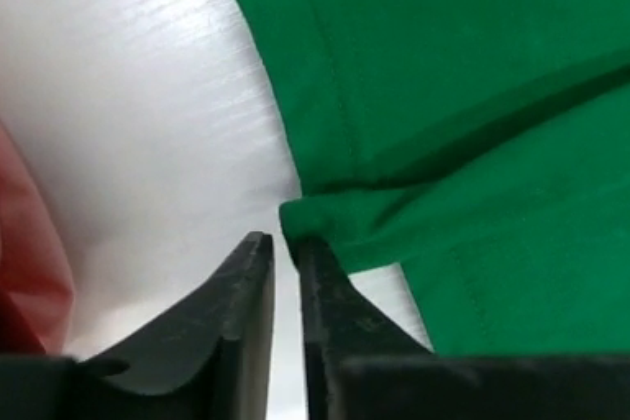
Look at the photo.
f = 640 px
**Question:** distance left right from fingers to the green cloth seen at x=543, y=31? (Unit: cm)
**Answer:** With respect to the gripper tips, the lateral displacement of the green cloth seen at x=543, y=31 is 5.4 centimeters right.

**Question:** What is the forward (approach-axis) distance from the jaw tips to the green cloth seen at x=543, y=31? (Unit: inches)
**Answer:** Depth-wise, along the approach, the green cloth seen at x=543, y=31 lies in front of the fingers by 1.0 inches.

